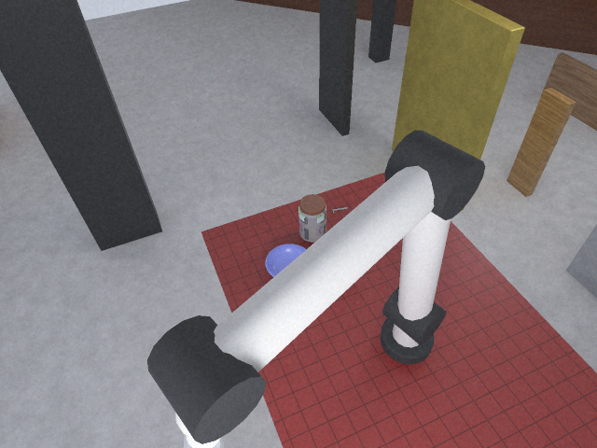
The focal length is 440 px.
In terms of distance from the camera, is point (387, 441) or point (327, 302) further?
point (387, 441)

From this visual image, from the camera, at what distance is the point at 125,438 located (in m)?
1.63

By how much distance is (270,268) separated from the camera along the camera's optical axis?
1130mm

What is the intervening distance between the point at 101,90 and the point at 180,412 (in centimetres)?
164.3

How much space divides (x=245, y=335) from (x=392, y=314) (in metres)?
0.51

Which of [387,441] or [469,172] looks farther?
[387,441]

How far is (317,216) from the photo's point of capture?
1.14m

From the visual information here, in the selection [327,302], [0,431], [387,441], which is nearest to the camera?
[327,302]

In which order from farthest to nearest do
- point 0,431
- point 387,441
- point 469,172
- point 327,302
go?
point 0,431, point 387,441, point 469,172, point 327,302

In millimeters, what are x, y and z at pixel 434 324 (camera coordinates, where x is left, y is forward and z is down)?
(-271, 875, 200)

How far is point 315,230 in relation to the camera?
45.98 inches

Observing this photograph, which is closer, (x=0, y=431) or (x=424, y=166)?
(x=424, y=166)

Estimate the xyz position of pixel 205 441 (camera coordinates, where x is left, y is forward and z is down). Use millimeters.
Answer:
(93, 434, 217)

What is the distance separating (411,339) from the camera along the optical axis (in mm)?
922

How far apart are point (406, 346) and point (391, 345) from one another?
0.03 m

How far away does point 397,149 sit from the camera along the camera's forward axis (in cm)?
57.5

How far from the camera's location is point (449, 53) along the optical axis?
79.64 inches

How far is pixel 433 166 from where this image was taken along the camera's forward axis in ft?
1.79

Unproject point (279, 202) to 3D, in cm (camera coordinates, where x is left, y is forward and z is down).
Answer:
(10.9, 249.5, -12.5)

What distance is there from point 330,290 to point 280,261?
680 mm

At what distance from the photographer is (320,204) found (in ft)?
3.74

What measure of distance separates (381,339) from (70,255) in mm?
1888

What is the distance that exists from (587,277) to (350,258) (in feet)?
6.45
